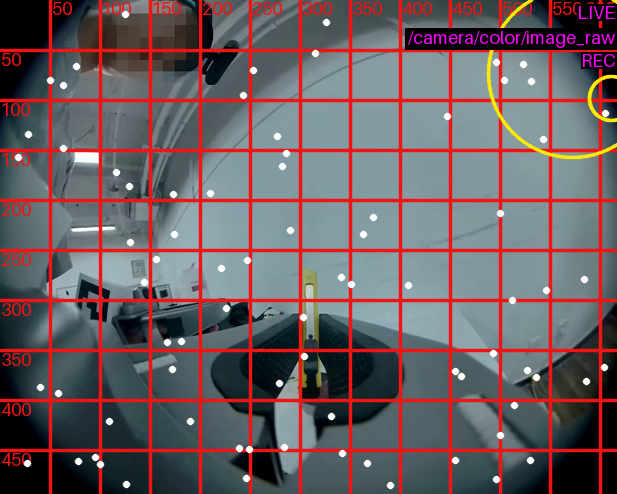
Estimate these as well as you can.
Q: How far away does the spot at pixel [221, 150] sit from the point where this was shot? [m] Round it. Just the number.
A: 1.10
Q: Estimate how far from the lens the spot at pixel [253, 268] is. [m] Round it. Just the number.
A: 0.90
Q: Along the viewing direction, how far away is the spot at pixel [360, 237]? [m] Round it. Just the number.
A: 0.57
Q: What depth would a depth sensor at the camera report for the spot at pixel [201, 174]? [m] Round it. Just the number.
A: 1.30
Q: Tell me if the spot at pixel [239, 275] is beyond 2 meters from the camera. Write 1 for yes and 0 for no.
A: 0
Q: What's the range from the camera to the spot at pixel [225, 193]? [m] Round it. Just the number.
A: 1.04
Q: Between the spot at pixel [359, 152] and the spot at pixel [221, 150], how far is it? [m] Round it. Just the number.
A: 1.28
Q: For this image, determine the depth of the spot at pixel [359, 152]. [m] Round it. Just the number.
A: 0.55
